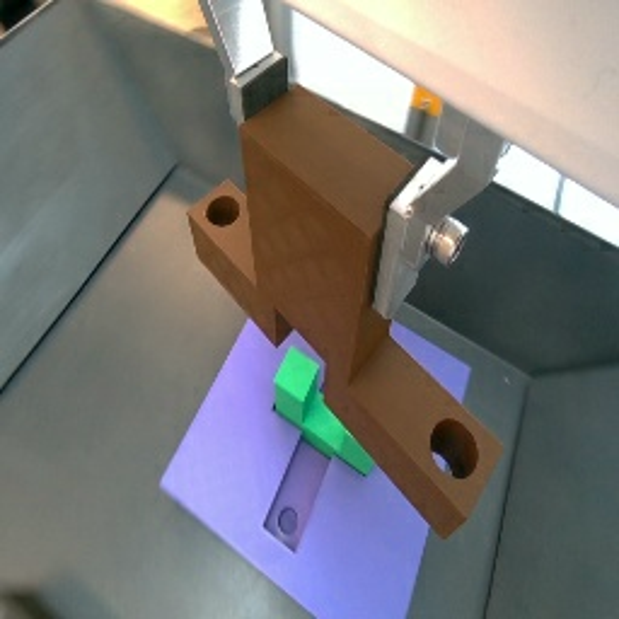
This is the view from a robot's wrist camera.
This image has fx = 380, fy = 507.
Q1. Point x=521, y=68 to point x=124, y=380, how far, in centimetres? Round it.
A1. Approx. 46 cm.

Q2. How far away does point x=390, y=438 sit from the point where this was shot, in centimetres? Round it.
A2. Approx. 16 cm.

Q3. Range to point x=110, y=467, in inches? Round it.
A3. Approx. 16 in.

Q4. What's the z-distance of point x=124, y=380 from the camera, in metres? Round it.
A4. Approx. 0.44 m.

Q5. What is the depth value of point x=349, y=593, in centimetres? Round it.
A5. Approx. 31 cm.

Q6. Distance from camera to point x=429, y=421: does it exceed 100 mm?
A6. Yes.

